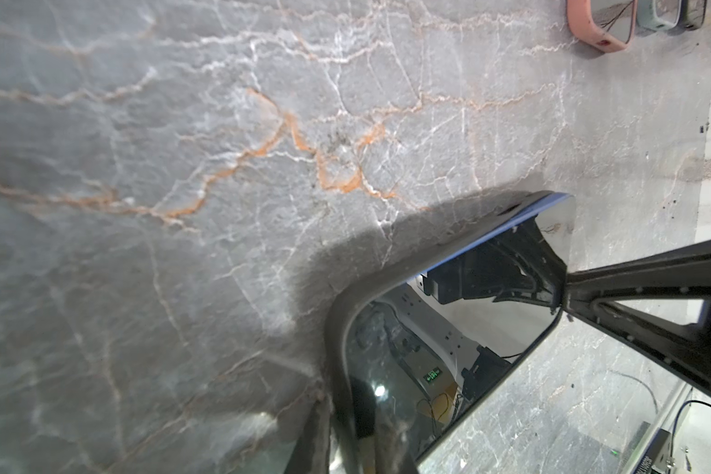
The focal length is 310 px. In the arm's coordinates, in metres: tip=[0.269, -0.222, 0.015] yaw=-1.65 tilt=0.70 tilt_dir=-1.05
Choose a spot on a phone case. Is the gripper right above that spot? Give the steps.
Phone case: at (651, 21)
Going straight down, the gripper lands at: (348, 416)
Gap right in the picture ≈ 0.270 m
Gap up in the picture ≈ 0.189 m
Picture right, in the arm's axes = (cos(yaw), sin(yaw)) = (cos(-1.65), sin(-1.65)) = (-0.079, -0.997)
Picture up, in the arm's axes = (-sin(yaw), cos(yaw)) = (0.997, -0.079)
Move = gap right · picture right + gap up · picture up = 0.270 · (-0.079, -0.997) + 0.189 · (0.997, -0.079) = (0.167, -0.284) m
Goal = tip + move = (0.269, -0.222) + (0.167, -0.284) = (0.436, -0.506) m
Distance to move = √(0.167² + (-0.284)²) = 0.329 m
Lined up (within 0.02 m)? 0.329 ≥ 0.02, so no
